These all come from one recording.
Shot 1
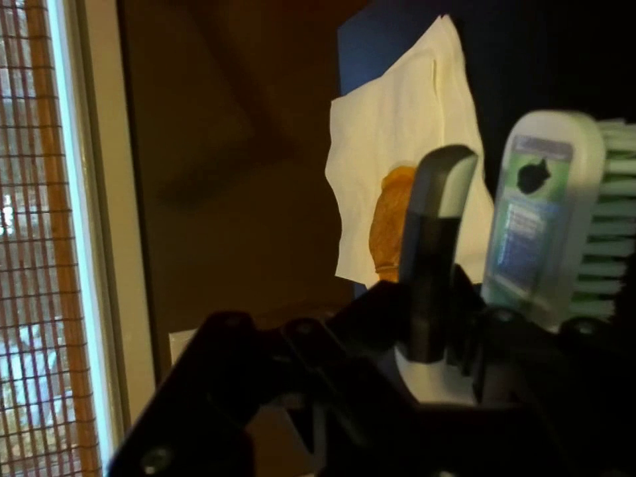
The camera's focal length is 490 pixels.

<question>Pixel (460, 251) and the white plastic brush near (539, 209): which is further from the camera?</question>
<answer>pixel (460, 251)</answer>
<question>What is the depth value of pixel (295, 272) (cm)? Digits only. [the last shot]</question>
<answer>105.9</answer>
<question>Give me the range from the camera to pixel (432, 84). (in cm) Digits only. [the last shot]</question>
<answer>31.7</answer>
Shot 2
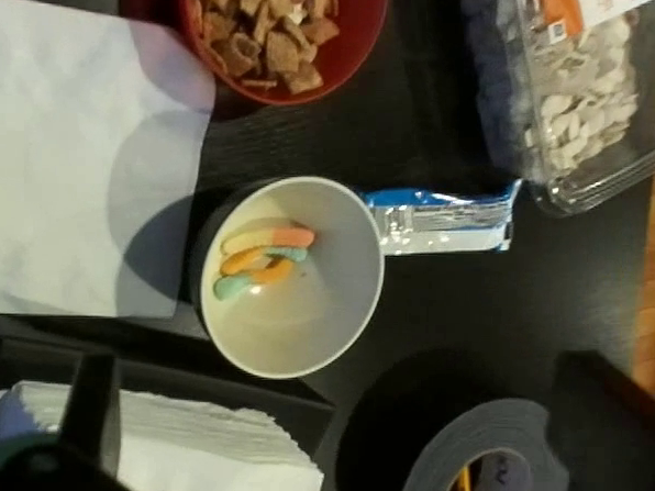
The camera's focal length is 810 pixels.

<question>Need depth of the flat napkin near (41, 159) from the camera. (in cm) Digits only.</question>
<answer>42.1</answer>
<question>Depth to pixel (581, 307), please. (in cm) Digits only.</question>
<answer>65.6</answer>
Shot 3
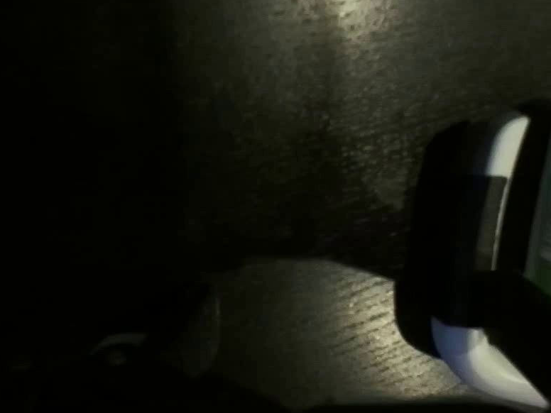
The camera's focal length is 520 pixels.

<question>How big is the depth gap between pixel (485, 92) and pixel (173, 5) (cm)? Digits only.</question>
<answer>3.7</answer>
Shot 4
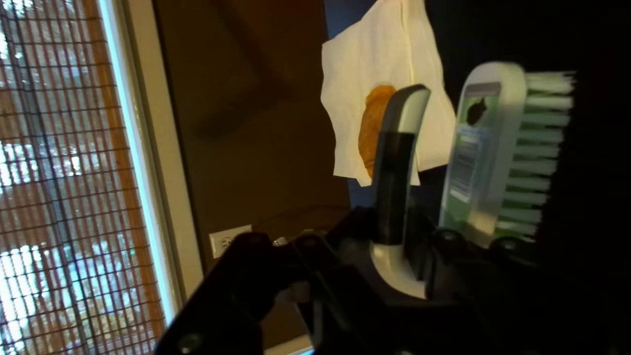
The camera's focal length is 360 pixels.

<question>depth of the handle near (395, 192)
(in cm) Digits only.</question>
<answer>15.1</answer>
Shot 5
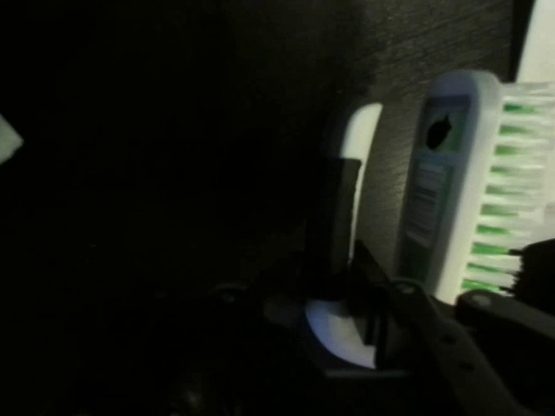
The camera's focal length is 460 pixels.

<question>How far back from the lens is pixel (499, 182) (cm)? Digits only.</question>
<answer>15.3</answer>
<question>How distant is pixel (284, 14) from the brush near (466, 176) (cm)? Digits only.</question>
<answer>9.4</answer>
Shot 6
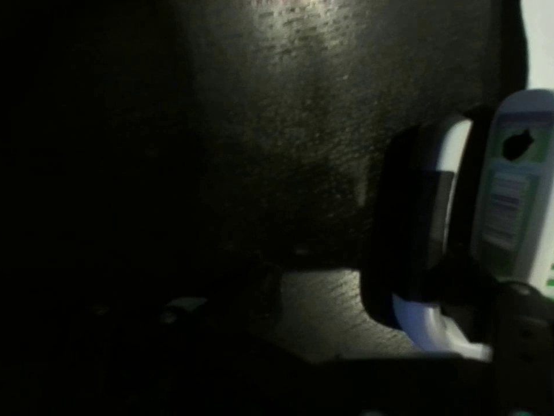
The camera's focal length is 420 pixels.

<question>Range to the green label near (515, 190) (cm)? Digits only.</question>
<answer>14.5</answer>
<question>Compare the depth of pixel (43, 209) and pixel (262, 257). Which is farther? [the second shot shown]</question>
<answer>pixel (262, 257)</answer>
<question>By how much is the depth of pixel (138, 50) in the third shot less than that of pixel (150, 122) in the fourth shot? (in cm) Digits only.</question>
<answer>75.2</answer>
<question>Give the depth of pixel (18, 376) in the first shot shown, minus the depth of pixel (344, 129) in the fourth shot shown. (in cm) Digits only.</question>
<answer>47.4</answer>
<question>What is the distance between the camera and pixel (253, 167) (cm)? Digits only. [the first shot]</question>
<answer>100.5</answer>
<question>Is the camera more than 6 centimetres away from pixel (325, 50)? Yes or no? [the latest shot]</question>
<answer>Yes</answer>
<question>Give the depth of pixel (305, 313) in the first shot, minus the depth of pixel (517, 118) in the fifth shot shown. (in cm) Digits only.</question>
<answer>92.7</answer>
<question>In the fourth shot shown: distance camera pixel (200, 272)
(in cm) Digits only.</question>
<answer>96.4</answer>
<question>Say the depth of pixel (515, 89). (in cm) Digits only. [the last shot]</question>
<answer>17.4</answer>
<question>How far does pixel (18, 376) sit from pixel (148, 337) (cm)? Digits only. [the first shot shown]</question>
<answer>24.2</answer>
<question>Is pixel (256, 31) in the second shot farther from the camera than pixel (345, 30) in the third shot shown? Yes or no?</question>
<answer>Yes</answer>
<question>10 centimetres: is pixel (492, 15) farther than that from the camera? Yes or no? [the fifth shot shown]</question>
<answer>Yes</answer>
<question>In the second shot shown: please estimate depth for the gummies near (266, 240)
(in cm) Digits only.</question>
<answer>48.3</answer>
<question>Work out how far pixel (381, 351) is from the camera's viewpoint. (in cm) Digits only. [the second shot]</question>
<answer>56.7</answer>
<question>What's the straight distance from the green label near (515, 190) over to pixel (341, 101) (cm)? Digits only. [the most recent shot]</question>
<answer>6.6</answer>
